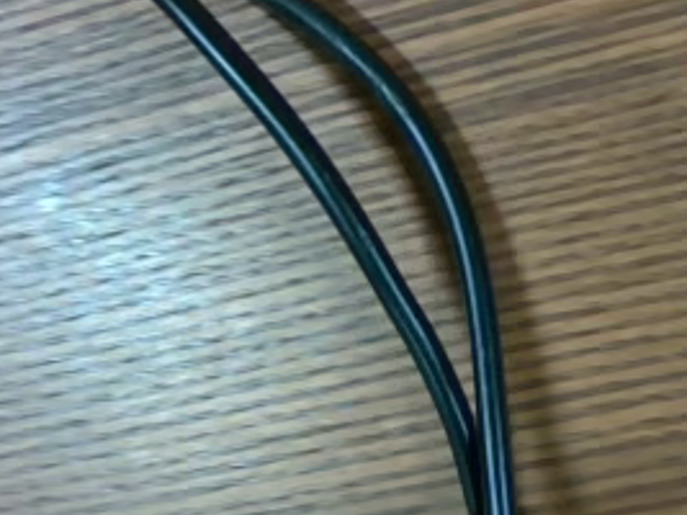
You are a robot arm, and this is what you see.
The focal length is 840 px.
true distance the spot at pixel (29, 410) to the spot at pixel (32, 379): 0.004 m
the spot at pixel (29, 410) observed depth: 0.116 m
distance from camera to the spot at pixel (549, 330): 0.094 m
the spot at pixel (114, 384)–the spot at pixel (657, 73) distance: 0.076 m
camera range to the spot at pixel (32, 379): 0.116 m
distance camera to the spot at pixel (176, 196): 0.109 m
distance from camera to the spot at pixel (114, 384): 0.112 m
